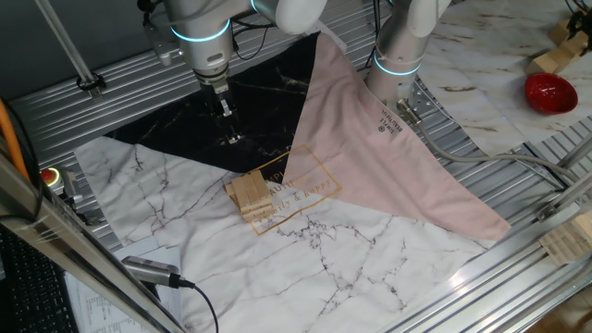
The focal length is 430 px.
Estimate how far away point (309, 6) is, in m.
0.66
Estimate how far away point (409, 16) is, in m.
0.94
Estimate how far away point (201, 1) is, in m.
0.65
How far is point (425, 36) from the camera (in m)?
1.01
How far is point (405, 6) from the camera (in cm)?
92.8
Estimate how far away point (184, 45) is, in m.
0.73
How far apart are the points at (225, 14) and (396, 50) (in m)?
0.50
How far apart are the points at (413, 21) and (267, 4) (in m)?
0.43
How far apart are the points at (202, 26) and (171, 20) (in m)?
0.05
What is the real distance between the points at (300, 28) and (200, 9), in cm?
15.7
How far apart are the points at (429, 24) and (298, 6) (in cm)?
45.9
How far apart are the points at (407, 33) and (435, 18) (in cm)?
6.8
